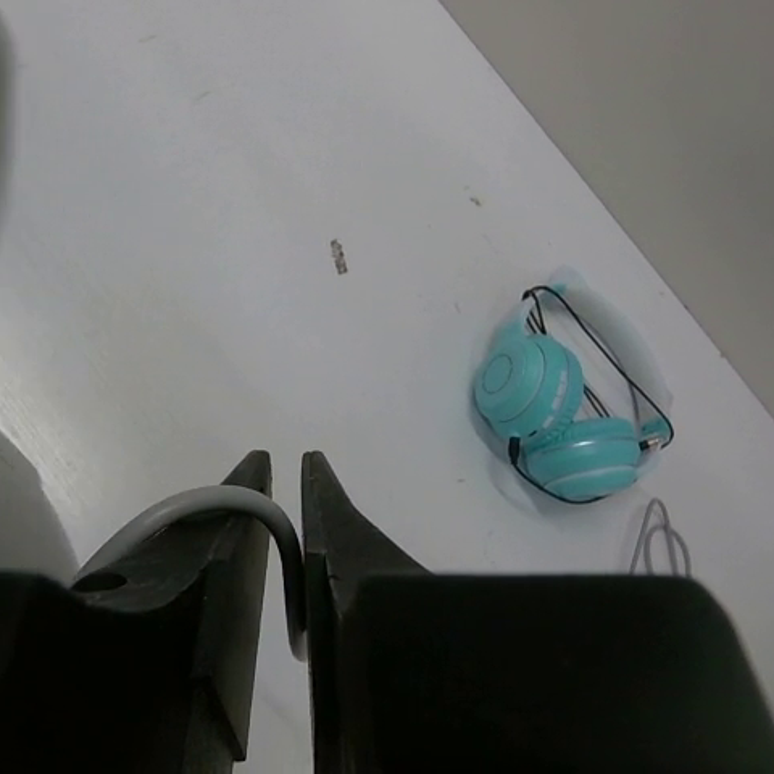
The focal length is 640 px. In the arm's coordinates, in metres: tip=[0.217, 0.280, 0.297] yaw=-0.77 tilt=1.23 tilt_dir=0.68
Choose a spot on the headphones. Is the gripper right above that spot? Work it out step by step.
Headphones: pixel (529, 382)
Where the gripper would land: (153, 552)
Gap right in the image ~ 0.254 m
Gap up in the image ~ 0.125 m
Image right, in the arm's axes = (cos(yaw), sin(yaw)) = (cos(-0.77), sin(-0.77)) = (0.718, -0.696)
Image up, in the arm's axes = (-sin(yaw), cos(yaw)) = (0.696, 0.718)
Move = gap right * image right + gap up * image up = 0.254 * (0.718, -0.696) + 0.125 * (0.696, 0.718) = (0.269, -0.087) m
Target = tip + move = (0.217, 0.280) + (0.269, -0.087) = (0.486, 0.193) m
Distance to move = sqrt(0.269**2 + (-0.087)**2) = 0.283 m
Lined up (within 0.02 m)? 0.283 >= 0.02, so no
